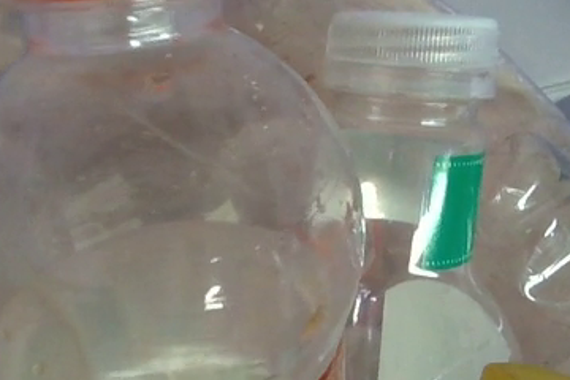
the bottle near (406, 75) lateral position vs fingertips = 45 millimetres to the right
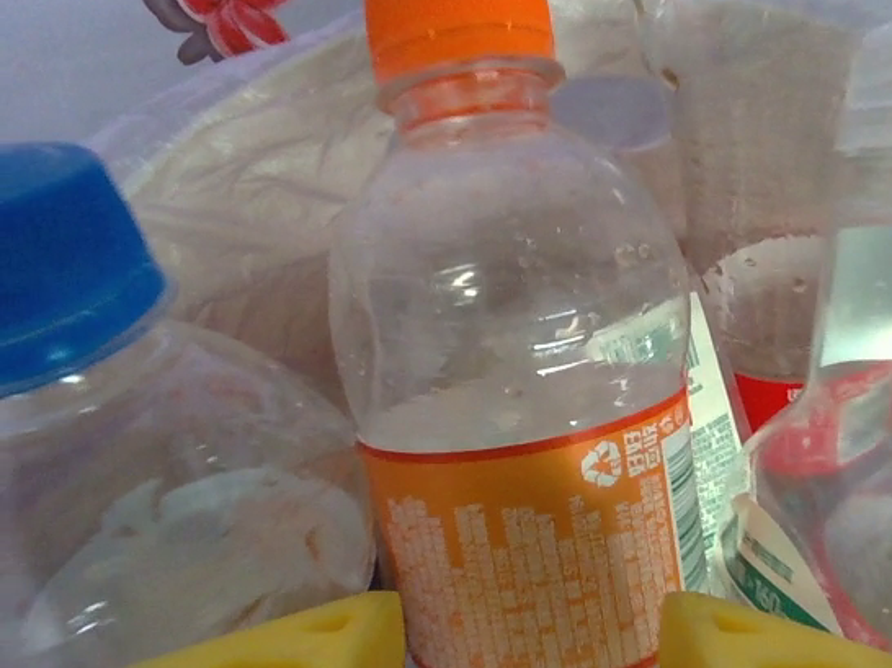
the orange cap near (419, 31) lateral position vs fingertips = 18 millimetres to the left
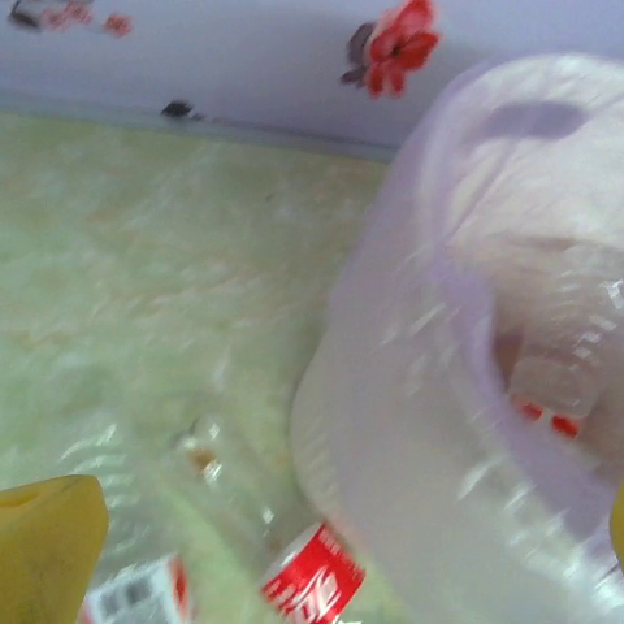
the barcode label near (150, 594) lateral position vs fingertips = 122 millimetres to the left
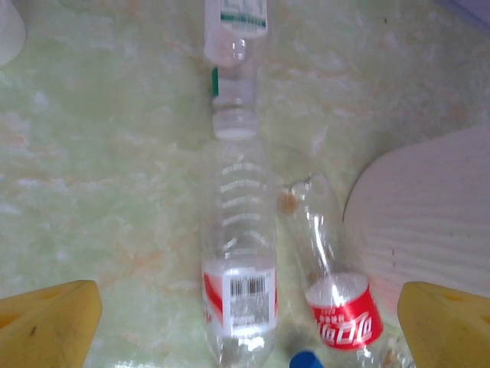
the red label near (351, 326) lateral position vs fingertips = 91 millimetres to the right
